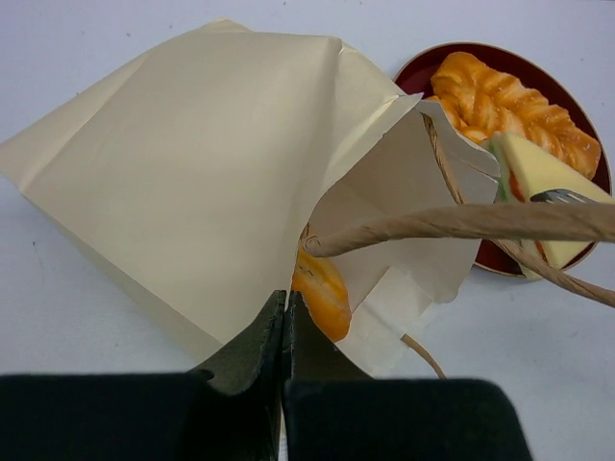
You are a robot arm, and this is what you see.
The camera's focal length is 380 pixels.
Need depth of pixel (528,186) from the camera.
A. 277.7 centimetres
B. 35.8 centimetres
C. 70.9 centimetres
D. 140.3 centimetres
B.
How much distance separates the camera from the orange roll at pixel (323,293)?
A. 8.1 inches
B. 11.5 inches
B.
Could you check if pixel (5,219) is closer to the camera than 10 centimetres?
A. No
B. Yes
A.
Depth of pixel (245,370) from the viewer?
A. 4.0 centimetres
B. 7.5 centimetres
B.
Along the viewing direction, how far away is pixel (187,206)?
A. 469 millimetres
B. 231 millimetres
B.
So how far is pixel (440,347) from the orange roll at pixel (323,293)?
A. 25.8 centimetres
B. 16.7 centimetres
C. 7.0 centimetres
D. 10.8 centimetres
B.
